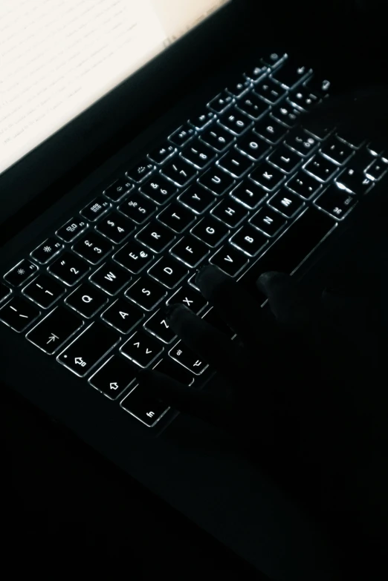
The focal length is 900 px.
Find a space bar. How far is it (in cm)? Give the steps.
Location: (292, 245)
Edges: (244, 285), (328, 216)
Size in pixels = √((328 - 244)² + (285 - 216)²) = 109 px
Real size ≈ 6.8 cm
Depth = focal length · real size / size in pixels = 900 · 6.8 / 109 = 56.1 cm
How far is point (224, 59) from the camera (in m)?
0.621
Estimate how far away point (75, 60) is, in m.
0.524
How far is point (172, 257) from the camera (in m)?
0.550
